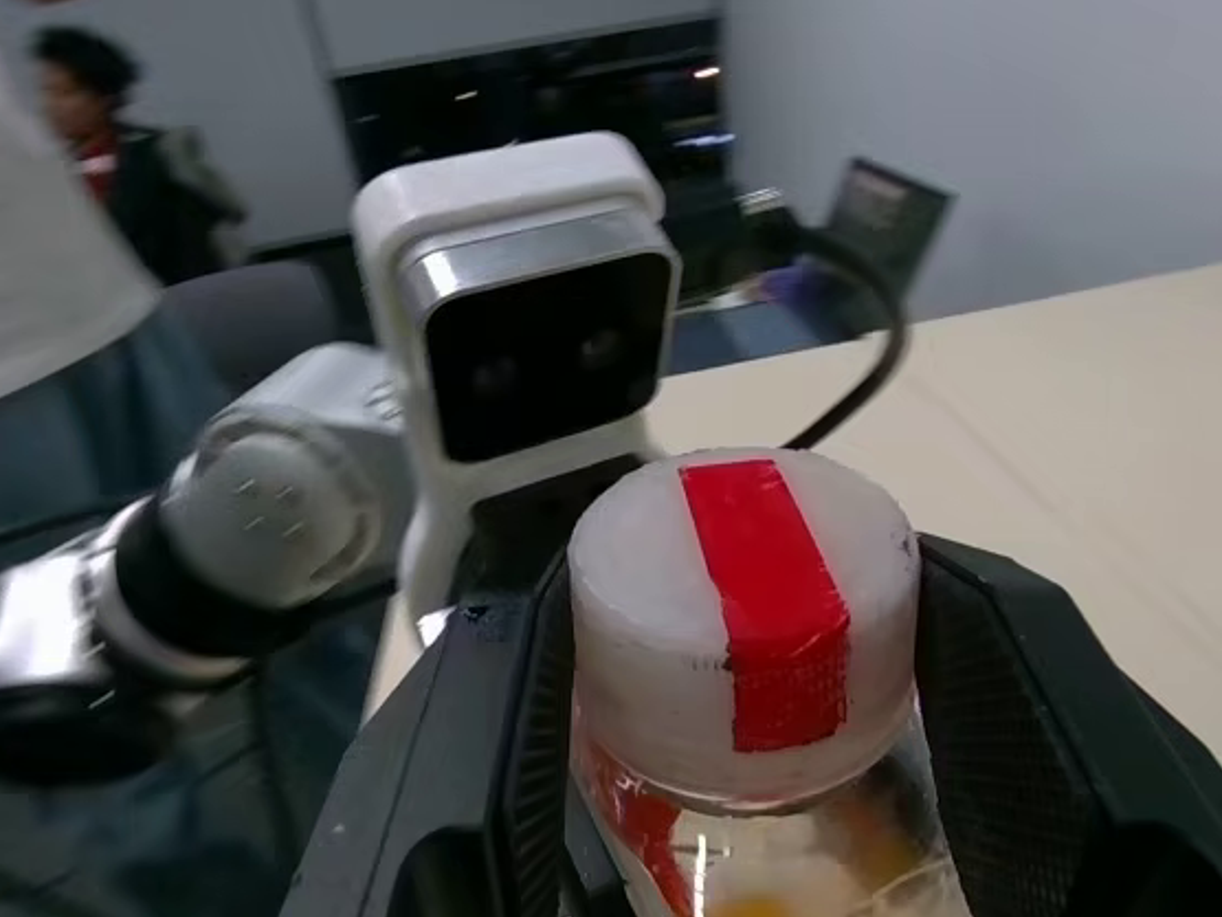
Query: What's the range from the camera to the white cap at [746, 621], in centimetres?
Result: 8.1 cm.
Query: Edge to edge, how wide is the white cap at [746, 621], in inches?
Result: 1.3 in.
